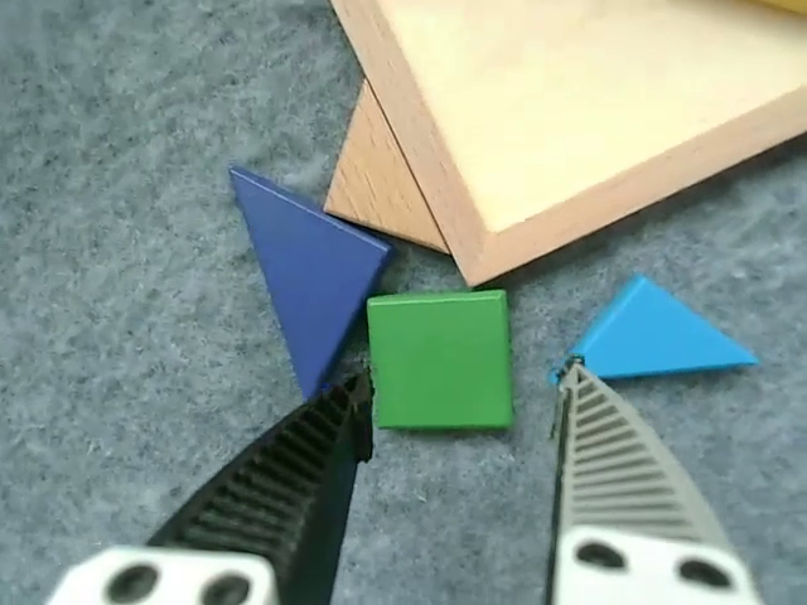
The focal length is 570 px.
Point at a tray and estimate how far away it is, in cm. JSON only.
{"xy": [410, 115], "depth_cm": 13.9}
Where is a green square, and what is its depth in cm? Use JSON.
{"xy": [441, 359], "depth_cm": 14.2}
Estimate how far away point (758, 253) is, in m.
0.137
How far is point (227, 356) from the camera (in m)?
0.161
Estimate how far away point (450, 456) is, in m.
0.155
